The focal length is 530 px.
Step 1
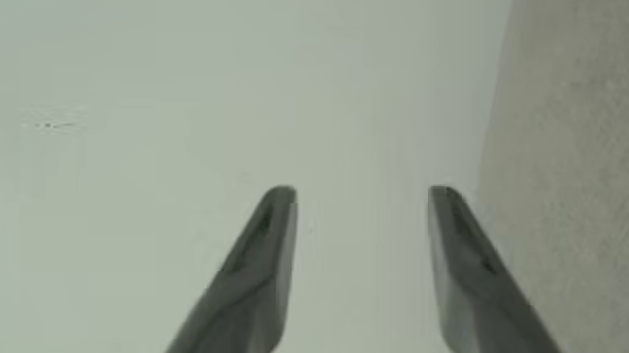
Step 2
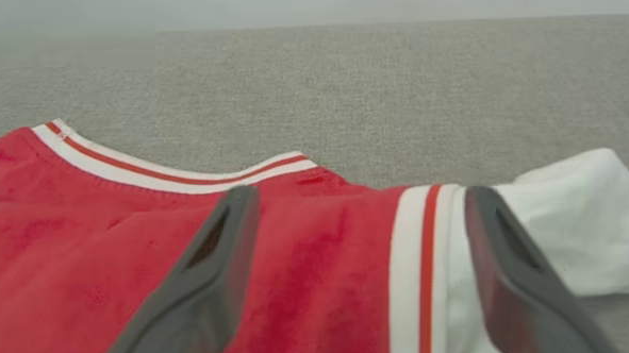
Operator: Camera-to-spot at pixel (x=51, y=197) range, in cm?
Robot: 25 cm
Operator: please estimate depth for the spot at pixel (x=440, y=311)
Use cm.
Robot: 15 cm
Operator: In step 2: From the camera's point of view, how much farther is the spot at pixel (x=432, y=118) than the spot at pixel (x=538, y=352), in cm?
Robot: 21 cm
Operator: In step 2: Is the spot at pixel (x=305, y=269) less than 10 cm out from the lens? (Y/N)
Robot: N
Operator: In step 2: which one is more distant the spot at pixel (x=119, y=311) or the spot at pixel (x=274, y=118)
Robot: The spot at pixel (x=274, y=118)
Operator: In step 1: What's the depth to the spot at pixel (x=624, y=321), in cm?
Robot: 21 cm
